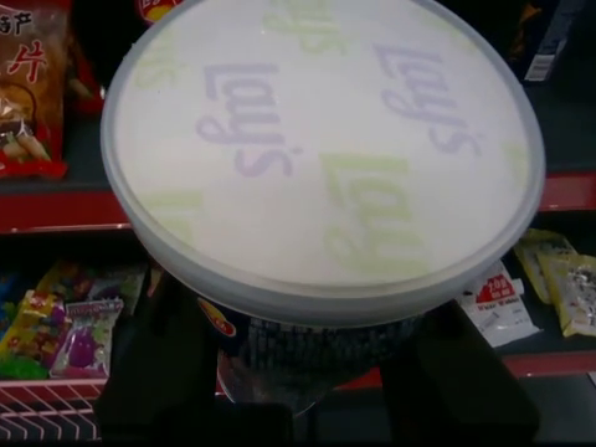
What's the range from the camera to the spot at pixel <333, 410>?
101.1 cm
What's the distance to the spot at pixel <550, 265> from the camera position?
85.4 cm
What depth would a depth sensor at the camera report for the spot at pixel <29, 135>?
38.7 cm
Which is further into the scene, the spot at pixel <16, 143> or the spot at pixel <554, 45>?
The spot at pixel <554, 45>
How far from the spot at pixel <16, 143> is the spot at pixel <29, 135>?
1.4 cm
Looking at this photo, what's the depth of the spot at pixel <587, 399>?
111.0 cm
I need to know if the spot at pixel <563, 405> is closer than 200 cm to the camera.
Yes
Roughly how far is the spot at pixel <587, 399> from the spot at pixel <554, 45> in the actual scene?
97.3 cm
